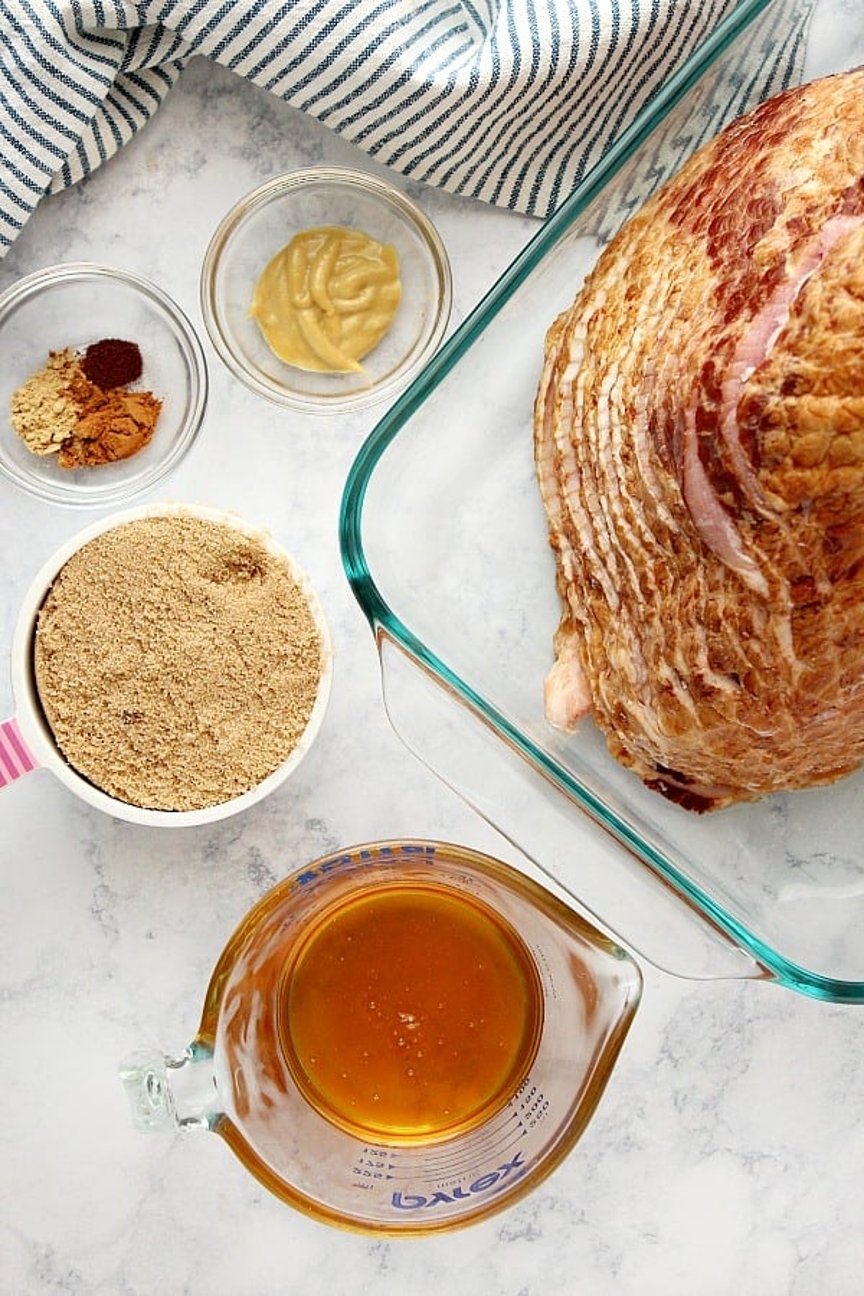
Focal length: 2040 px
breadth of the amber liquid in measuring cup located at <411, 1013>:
0.077 m.
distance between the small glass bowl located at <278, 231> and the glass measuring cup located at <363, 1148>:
0.279 m.
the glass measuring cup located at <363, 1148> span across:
0.111 m.
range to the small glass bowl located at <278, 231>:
0.635 m.
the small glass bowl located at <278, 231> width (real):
0.076 m.
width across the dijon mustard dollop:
0.047 m.
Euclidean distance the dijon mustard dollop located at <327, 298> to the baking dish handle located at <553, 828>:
0.181 m.
